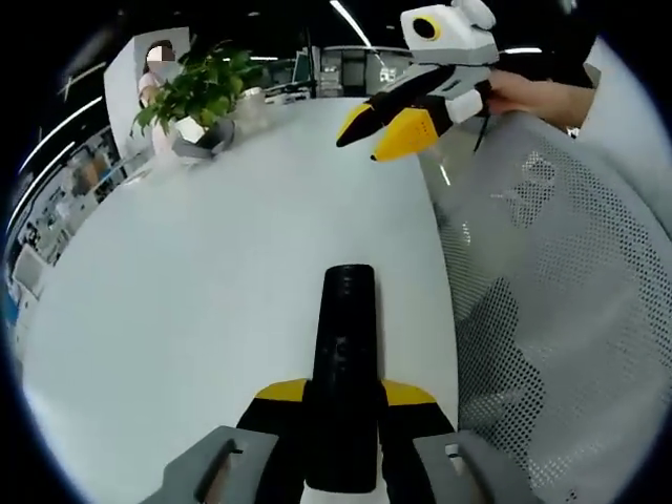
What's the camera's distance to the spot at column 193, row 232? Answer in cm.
about 22.4 centimeters
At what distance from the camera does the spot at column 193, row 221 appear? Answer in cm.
about 24.1 centimeters
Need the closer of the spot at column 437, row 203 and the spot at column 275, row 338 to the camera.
the spot at column 275, row 338
